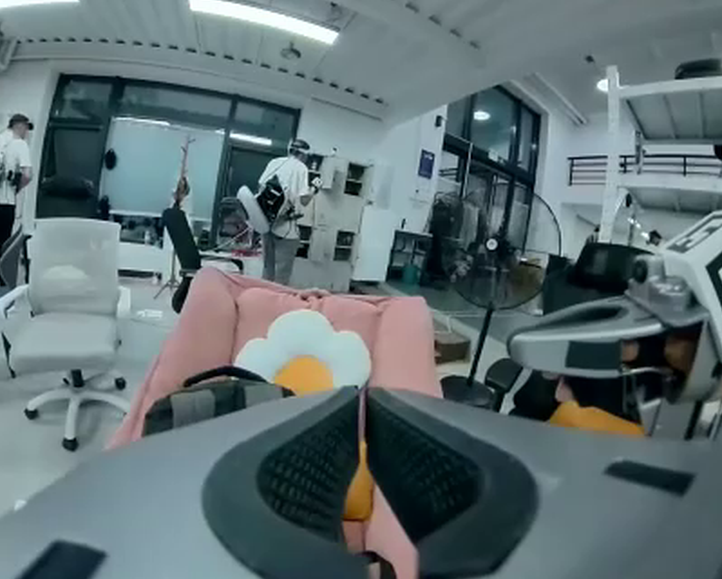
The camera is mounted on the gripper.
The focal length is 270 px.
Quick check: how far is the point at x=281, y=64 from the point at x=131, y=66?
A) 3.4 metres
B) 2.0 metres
B) 2.0 metres
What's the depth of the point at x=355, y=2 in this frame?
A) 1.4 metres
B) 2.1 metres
A) 1.4 metres
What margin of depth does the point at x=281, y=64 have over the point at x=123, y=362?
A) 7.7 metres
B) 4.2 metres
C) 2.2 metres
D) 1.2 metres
D) 1.2 metres
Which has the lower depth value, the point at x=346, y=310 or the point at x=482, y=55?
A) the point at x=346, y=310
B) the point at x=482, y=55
A) the point at x=346, y=310
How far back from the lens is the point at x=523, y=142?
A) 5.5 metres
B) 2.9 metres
A) 5.5 metres
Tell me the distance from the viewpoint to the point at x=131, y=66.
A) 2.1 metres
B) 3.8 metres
A) 2.1 metres
